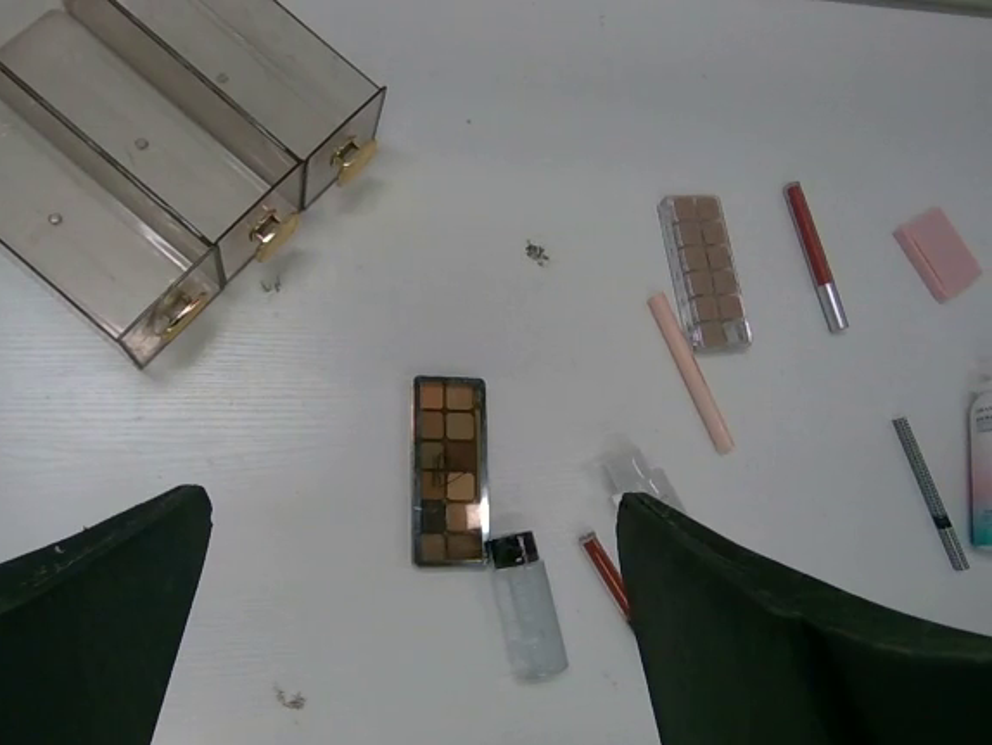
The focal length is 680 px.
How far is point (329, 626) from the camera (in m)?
0.429
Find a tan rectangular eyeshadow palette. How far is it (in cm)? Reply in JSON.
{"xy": [450, 405], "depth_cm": 46.8}
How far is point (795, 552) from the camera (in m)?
0.508
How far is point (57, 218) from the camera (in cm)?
44.0
